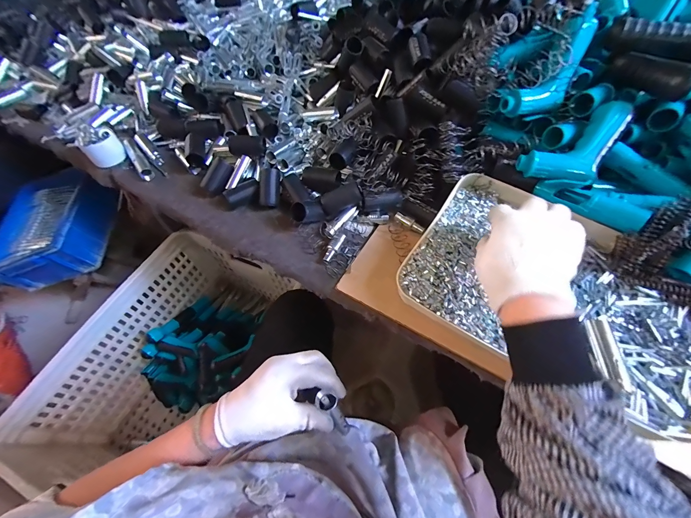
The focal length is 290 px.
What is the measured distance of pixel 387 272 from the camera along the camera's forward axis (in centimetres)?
43.2

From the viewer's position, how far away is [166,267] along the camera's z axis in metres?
0.868

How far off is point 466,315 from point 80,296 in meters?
1.451

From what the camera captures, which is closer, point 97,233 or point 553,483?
point 553,483

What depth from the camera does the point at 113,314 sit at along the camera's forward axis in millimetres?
771

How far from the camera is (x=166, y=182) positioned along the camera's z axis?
0.587m

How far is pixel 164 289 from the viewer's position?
0.891 meters

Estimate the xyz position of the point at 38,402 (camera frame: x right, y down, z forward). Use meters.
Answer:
(-0.703, 0.329, 0.671)

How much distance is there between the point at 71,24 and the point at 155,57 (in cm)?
34.2

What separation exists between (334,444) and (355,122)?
50.8cm

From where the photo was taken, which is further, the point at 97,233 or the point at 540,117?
the point at 97,233

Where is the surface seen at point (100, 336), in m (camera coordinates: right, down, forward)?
(-0.629, 0.200, 0.751)

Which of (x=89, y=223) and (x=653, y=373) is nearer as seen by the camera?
(x=653, y=373)

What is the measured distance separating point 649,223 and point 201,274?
109.1 centimetres

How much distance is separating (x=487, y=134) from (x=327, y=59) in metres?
0.415

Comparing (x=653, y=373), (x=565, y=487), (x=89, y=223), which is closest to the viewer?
(x=565, y=487)

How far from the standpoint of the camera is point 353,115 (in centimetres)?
49.8

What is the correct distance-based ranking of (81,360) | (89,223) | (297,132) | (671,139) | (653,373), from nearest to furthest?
(653,373) → (671,139) → (297,132) → (81,360) → (89,223)

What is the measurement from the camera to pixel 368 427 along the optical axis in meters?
0.542

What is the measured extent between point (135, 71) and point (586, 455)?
3.292 ft

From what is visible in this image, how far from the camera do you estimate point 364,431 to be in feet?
1.730

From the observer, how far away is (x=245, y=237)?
489mm

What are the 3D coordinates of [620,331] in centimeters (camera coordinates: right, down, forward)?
(30.8, 8.1, 32.8)
